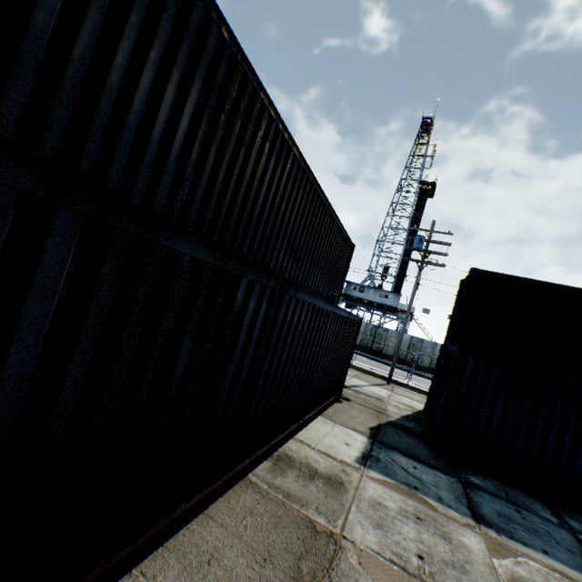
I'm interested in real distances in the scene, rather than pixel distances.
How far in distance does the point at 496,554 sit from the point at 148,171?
7.25 meters

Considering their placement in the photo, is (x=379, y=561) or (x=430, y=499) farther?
(x=430, y=499)

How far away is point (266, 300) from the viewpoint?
3.75 m

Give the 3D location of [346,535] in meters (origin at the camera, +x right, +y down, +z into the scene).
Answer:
(0.73, 3.22, 3.84)

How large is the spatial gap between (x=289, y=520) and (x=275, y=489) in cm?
58

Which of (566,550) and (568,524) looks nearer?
(566,550)

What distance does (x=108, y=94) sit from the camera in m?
2.85

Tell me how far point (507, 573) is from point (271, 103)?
26.4ft

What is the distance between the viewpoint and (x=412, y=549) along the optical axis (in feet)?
12.9

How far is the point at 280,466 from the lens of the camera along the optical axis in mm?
4969

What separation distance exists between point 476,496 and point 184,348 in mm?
7040

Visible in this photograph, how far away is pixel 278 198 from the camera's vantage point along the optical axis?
616 centimetres

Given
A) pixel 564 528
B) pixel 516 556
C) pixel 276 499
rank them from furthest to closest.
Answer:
pixel 564 528 > pixel 516 556 > pixel 276 499

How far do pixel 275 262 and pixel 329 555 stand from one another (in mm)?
5103

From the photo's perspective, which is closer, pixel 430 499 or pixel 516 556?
pixel 516 556

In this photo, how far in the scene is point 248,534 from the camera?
3.38 metres

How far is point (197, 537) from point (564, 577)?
543 centimetres

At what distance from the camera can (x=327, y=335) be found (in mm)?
6895

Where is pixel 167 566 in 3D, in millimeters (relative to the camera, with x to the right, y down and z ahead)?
(-1160, 2590, 2740)

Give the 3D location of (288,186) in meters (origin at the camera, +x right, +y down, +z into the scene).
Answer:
(-0.05, -2.29, 6.41)

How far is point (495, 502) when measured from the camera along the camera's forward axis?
606 centimetres

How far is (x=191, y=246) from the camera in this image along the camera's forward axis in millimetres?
2344

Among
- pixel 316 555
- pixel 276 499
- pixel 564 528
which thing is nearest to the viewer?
pixel 316 555
